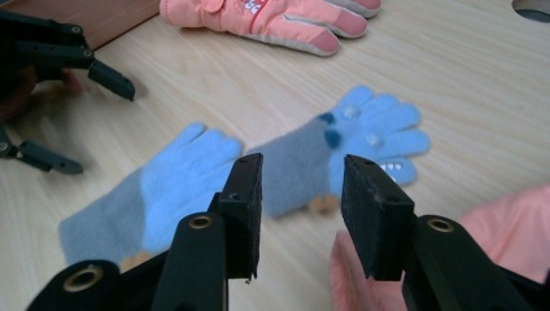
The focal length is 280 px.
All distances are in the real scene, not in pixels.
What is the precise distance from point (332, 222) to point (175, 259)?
0.471ft

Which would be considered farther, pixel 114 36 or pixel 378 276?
pixel 114 36

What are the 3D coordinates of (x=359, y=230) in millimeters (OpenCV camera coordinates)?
(25, 22, 82)

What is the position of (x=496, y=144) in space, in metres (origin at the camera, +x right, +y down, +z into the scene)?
(0.157, -0.008, 0.198)

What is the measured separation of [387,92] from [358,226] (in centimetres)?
18.1

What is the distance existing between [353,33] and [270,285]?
227mm

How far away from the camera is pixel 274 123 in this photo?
233 mm

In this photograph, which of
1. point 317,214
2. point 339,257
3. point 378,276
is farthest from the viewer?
point 317,214

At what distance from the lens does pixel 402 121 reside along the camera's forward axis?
0.21 m

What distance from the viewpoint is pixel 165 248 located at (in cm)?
18.1

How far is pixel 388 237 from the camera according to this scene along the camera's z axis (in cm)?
7.1

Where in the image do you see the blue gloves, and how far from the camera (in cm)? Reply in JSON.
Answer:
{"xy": [196, 175], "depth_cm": 20.5}

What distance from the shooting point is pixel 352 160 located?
95 mm

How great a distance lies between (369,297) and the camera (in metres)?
0.15

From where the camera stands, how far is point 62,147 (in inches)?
9.93

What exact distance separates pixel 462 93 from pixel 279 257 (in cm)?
19.1

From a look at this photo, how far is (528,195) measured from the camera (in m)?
0.17

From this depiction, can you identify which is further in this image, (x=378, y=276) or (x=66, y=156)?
(x=66, y=156)
